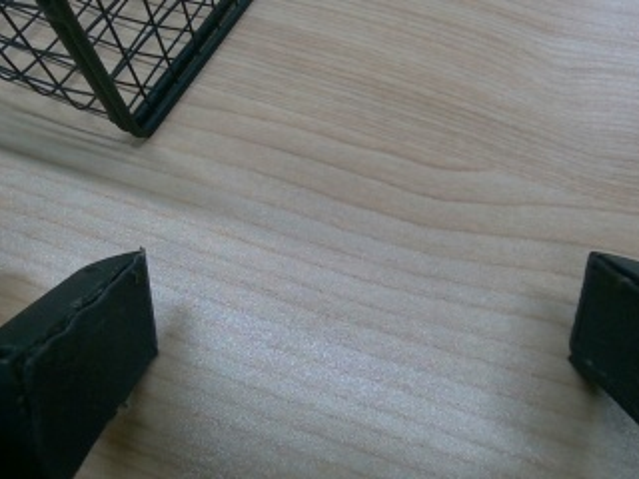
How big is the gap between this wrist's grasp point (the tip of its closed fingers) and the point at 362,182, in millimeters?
22

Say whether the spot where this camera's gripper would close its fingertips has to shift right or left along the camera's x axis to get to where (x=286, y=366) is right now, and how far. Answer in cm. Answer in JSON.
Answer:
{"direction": "left", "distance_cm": 1.7}

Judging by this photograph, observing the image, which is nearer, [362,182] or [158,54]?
[362,182]

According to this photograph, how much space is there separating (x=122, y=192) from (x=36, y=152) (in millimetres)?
30

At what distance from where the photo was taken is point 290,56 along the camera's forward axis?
13.7 centimetres

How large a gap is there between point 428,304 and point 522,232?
0.032 meters

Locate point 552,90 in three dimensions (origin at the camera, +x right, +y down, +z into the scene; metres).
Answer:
(0.070, -0.045, 0.129)

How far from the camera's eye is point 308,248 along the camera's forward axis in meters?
0.107

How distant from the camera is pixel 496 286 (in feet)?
0.332

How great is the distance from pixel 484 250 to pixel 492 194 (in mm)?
17

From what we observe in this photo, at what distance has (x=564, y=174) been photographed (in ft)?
0.377

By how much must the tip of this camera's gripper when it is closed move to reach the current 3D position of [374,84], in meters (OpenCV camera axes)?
(0.006, -0.053, 0.018)

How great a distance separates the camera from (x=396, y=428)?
0.088 m

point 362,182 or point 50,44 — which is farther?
point 50,44

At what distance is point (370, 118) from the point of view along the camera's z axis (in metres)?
0.125

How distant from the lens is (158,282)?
0.104 metres

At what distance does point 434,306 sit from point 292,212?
0.137ft

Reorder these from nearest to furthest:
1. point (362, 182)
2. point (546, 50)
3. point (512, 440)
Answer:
1. point (512, 440)
2. point (362, 182)
3. point (546, 50)

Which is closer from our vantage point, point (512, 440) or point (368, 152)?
point (512, 440)

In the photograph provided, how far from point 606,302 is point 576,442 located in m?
0.032

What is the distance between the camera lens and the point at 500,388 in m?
0.091

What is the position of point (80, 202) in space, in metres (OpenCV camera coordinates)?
(-0.062, -0.010, 0.114)

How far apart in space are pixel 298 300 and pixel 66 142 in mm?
81

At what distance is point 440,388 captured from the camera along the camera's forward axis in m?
0.091

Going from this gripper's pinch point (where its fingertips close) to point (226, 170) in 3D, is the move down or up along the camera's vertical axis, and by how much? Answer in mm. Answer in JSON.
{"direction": "up", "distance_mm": 25}

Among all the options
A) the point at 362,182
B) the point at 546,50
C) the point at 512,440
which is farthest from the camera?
the point at 546,50

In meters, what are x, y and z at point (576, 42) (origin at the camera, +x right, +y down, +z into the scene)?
(0.083, -0.064, 0.138)
